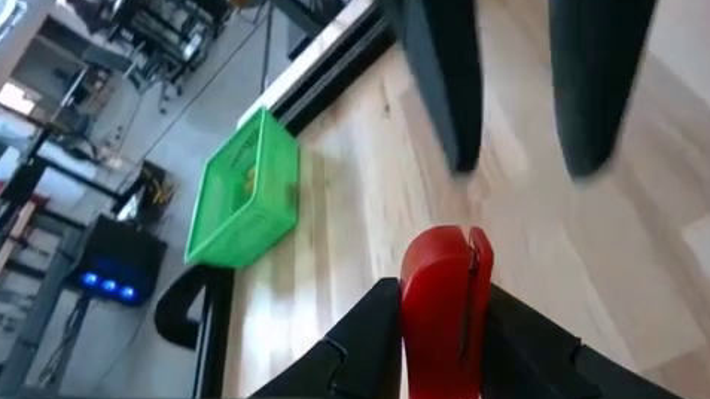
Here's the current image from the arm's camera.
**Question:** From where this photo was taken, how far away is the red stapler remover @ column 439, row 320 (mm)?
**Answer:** Its depth is about 88 mm.

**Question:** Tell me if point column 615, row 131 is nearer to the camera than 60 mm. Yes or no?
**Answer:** No

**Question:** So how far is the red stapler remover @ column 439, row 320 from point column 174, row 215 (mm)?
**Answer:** approx 3346 mm

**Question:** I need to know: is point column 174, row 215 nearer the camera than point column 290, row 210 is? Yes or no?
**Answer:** No

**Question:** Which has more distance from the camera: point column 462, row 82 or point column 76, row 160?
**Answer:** The farther one is point column 76, row 160.

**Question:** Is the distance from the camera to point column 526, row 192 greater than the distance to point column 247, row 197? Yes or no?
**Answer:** No

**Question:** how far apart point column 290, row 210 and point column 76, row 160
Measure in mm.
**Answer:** Estimated: 3835 mm.

